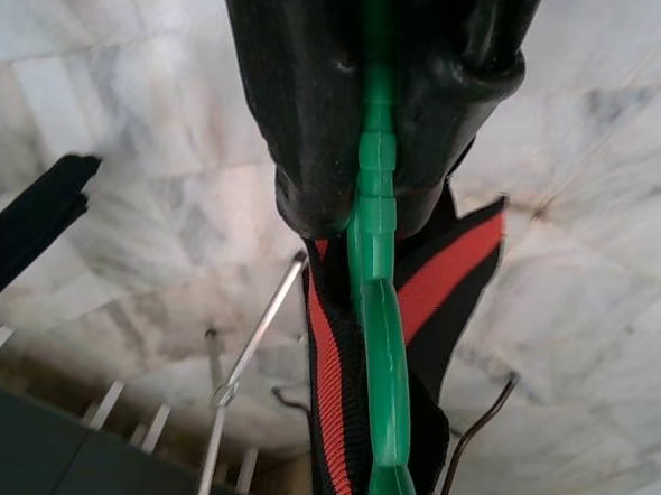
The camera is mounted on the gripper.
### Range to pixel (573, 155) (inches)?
Looks like 33.3 inches.

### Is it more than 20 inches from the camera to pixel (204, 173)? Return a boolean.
true

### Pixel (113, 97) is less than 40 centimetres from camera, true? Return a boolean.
false

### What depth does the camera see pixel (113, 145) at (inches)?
Close to 38.0 inches.

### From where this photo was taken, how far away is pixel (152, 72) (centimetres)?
84.8 centimetres, roughly.

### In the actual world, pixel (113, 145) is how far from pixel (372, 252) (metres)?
Roughly 1.037 metres in a straight line.

